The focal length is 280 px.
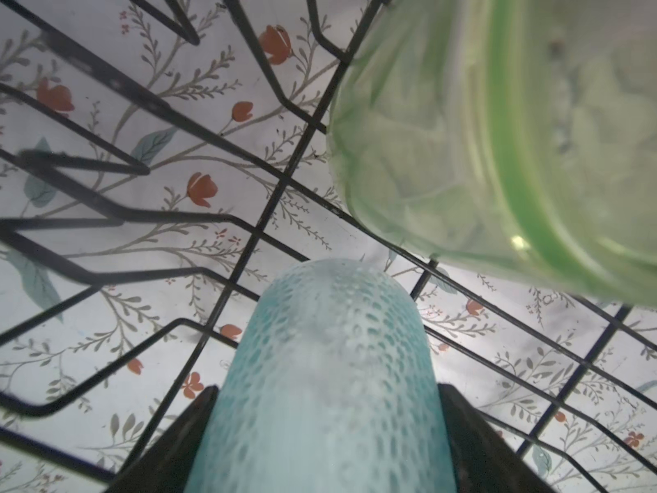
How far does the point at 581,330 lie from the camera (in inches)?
6.73

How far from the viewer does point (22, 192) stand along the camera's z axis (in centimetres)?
13.7

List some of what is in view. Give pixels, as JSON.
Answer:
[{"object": "light-blue cup", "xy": [327, 341]}]

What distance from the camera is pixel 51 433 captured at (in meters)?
0.164

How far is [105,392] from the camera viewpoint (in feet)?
0.526

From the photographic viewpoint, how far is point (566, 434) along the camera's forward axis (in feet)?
0.611

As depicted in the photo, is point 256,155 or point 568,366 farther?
point 568,366

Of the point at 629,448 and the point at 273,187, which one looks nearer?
the point at 273,187

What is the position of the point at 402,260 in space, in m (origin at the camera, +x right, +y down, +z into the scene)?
(0.041, 0.007, 0.155)

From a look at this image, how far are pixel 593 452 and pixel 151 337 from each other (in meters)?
0.297

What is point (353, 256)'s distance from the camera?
0.152 meters

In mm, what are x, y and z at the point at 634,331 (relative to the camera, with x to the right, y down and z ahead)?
(195, 50, 173)

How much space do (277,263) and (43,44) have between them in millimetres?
139

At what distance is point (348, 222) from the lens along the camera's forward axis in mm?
147

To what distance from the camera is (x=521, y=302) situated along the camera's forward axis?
16.4cm

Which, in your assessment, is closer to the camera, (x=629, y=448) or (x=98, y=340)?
(x=98, y=340)

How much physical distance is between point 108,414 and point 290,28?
220mm
